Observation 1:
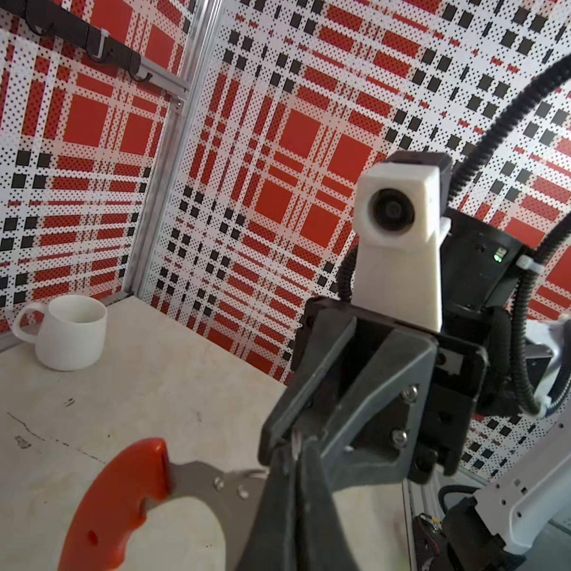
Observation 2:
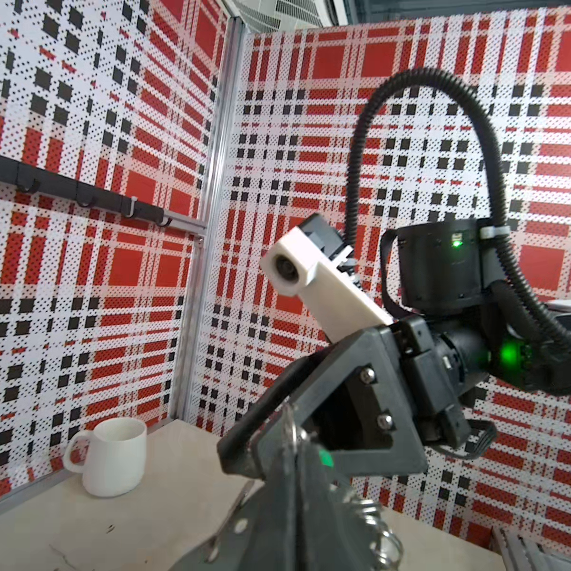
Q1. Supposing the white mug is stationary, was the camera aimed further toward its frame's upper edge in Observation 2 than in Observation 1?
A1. yes

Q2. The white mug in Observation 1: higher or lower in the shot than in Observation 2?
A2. higher

